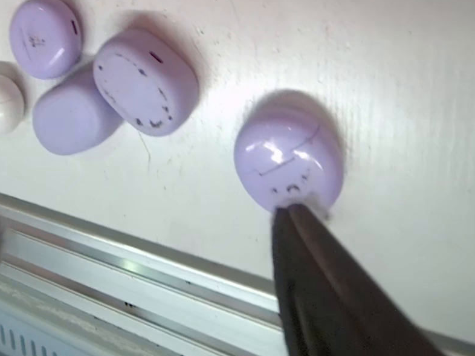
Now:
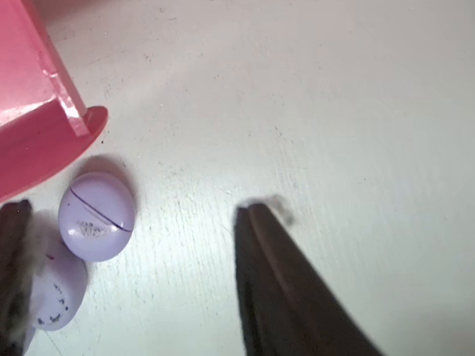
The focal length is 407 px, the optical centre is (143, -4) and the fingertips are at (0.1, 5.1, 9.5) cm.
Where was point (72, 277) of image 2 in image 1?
[179, 90]
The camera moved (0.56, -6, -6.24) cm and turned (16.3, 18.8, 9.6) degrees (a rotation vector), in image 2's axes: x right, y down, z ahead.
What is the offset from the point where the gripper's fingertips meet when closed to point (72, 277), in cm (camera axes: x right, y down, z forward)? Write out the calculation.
Match in image 1: (179, 90)
Lens distortion: small, but non-square pixels can throw off triangulation
Depth ~ 25.9 cm
Right of the camera ~ -4.5 cm
Down from the camera ~ 16.7 cm
From the fingertips = (right, down, depth) - fingertips = (-4.5, 16.7, 25.9) - (0.1, 5.1, 9.5) = (-4.6, 11.6, 16.4) cm
Would the fingertips close on that exact spot? no
